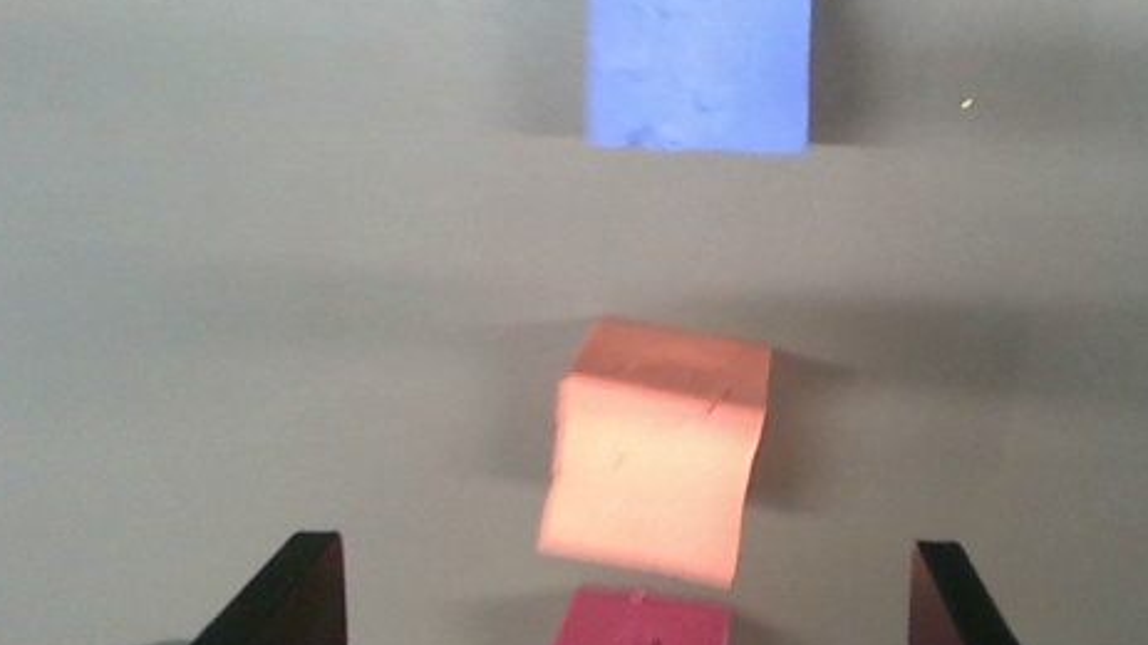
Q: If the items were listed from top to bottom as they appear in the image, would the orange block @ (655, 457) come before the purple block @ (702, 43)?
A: No.
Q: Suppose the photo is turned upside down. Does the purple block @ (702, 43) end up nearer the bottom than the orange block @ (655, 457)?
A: Yes.
